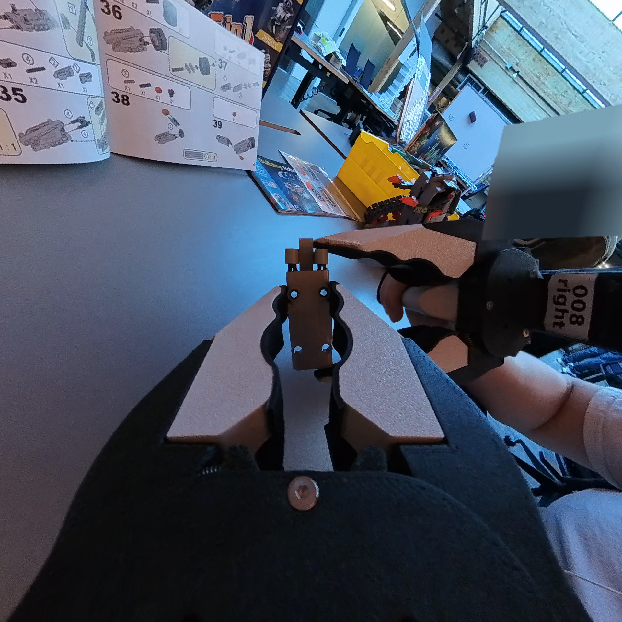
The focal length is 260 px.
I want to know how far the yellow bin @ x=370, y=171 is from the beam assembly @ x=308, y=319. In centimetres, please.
54.3 cm
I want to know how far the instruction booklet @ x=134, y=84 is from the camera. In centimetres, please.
22.1 cm
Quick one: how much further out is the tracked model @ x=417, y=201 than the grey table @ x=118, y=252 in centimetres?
20.9 cm
